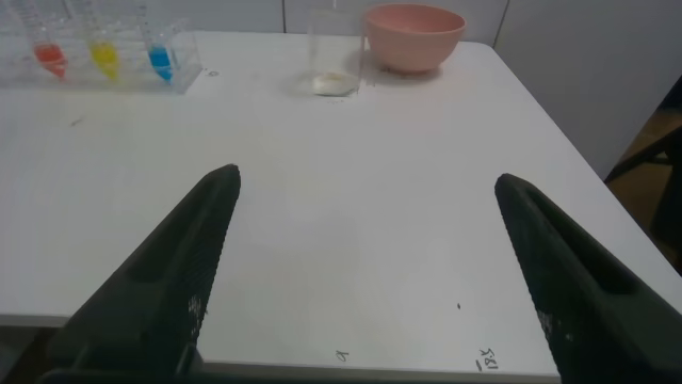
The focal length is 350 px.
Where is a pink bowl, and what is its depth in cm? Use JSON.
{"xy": [429, 22], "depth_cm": 55.6}
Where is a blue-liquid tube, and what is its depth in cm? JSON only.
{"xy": [160, 58], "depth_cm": 43.8}
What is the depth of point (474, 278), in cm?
26.2
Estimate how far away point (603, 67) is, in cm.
68.2
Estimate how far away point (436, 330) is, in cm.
23.1
